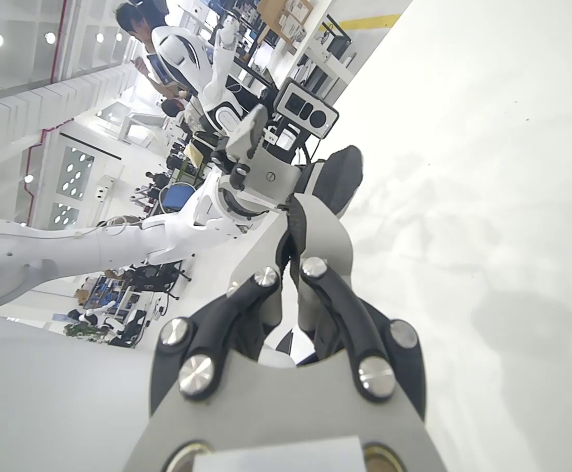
farther from lens, the spot at (497, 319) or the spot at (305, 127) ... The spot at (305, 127).
the spot at (82, 177) camera range ... 4832 mm.
measured depth of the spot at (57, 322) ... 4095 mm.
less depth (the spot at (556, 94) vs the spot at (313, 282)) ... The spot at (313, 282).
estimated depth of the spot at (418, 23) ... 365 mm.
dist the spot at (556, 94) to the spot at (57, 322) ... 5799 mm.
